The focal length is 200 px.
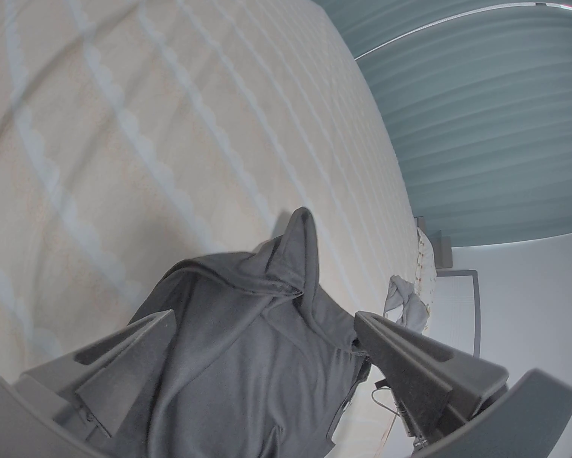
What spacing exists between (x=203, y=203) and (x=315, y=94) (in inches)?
13.55

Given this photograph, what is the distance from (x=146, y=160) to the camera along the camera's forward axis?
0.128m

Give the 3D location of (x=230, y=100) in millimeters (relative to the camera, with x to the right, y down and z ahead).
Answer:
(-62, -149, 194)

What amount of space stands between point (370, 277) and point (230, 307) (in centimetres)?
38.8

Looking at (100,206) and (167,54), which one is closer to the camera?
(100,206)

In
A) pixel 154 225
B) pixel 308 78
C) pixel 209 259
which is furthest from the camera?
pixel 308 78

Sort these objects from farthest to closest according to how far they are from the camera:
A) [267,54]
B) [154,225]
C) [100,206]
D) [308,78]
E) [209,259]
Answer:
[308,78]
[267,54]
[209,259]
[154,225]
[100,206]

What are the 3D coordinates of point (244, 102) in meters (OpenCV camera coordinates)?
(-0.048, -0.157, 0.210)

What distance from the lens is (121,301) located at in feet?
0.352

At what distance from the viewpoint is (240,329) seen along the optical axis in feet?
0.583

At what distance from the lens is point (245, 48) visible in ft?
0.718

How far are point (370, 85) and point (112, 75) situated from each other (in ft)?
4.713

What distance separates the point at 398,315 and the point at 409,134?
3.927 feet

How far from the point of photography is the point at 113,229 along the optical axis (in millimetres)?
108

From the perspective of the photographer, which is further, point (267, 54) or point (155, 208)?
point (267, 54)

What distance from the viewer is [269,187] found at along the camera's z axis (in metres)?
0.228

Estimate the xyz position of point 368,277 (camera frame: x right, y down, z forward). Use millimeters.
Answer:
(197, 114, 447)

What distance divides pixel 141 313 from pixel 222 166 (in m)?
0.150

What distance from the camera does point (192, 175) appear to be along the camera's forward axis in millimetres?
159

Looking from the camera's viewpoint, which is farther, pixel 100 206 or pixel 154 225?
pixel 154 225

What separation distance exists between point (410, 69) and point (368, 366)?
1487mm

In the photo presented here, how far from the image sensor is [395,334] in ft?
0.226

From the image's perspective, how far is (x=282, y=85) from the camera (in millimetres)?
273
